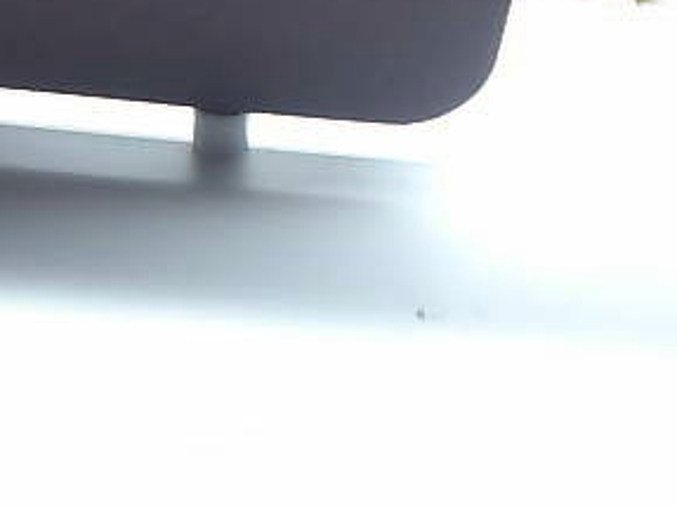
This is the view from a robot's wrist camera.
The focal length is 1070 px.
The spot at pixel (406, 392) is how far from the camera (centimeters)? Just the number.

33.8

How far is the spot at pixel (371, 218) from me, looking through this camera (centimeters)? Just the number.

41.7

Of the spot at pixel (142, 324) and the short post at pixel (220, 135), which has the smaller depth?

spot at pixel (142, 324)

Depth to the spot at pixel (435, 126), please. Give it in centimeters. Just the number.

47.9

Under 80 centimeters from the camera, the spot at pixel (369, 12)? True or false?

True

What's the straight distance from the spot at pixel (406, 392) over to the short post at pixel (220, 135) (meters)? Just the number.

0.154

